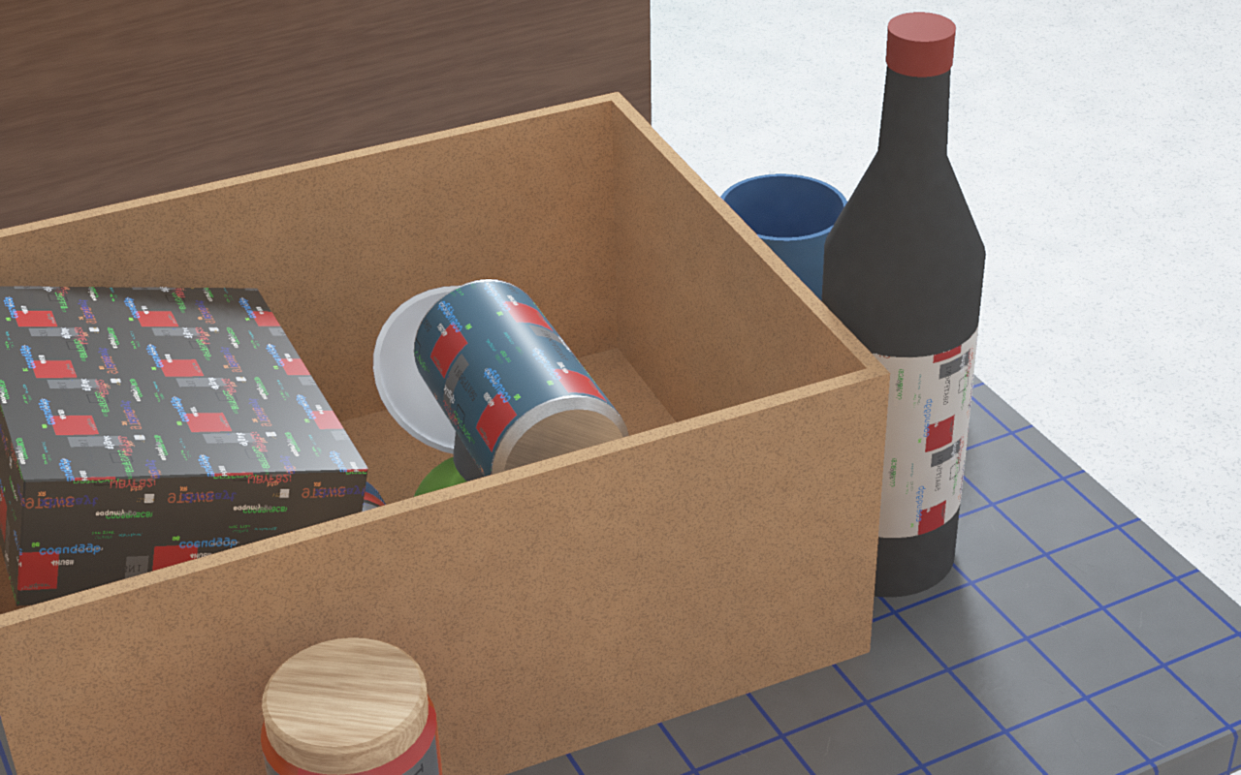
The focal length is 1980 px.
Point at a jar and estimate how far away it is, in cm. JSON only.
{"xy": [349, 713], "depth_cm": 76.0}
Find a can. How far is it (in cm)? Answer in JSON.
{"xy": [509, 379], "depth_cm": 88.6}
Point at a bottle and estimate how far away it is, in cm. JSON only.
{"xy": [913, 302], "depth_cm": 90.9}
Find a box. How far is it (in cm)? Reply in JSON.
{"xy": [155, 434], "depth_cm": 86.3}
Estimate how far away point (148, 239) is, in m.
1.028
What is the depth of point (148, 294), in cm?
100.3
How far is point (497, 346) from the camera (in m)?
0.907
